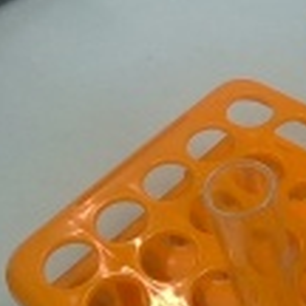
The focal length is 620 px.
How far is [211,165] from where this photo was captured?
219 mm

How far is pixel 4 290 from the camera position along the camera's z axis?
25.5cm

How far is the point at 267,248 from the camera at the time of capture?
0.130 metres

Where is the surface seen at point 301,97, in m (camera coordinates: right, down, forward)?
(0.075, -0.028, 0.307)

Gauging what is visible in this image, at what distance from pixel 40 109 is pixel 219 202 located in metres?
0.215

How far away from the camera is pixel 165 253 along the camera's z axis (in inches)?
7.93

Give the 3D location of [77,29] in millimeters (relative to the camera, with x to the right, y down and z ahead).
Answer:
(-46, -76, 378)

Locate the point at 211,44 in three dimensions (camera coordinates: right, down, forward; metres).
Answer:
(0.034, -0.063, 0.349)

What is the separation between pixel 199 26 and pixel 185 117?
5.48 inches

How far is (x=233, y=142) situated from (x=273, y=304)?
0.087 metres

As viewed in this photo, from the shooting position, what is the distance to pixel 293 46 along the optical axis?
337mm

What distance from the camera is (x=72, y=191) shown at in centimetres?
28.6

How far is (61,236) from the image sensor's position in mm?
208

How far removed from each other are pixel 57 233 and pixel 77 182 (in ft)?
0.269

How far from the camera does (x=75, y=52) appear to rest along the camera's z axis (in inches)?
14.23

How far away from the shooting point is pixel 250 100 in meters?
0.246
